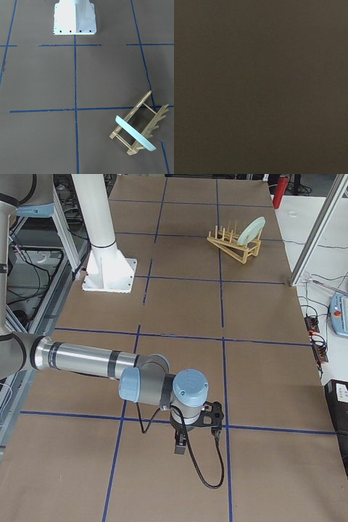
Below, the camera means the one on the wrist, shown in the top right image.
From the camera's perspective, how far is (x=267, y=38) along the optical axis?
0.437 meters

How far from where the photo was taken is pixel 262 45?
1.429 feet

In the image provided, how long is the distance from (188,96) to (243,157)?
4.07 inches

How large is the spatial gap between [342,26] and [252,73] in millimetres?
138

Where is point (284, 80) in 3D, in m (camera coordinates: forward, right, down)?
(0.426, 0.031, -0.009)

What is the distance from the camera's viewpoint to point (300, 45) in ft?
1.415

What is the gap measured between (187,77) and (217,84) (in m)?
0.040

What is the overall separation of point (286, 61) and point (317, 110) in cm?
7.7

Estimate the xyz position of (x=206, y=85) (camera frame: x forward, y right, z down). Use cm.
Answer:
(43.7, -6.9, -0.2)

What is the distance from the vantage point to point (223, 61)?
0.438 meters

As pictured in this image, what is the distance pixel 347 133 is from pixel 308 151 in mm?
54

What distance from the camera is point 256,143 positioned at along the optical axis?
41.9cm

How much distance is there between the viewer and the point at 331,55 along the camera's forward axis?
0.424 metres

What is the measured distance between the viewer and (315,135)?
41.1cm

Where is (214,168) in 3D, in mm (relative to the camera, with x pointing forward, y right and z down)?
(420, -55, 99)

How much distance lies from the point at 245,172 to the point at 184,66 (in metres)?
0.157

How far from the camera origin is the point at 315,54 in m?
0.427

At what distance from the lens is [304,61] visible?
16.81 inches
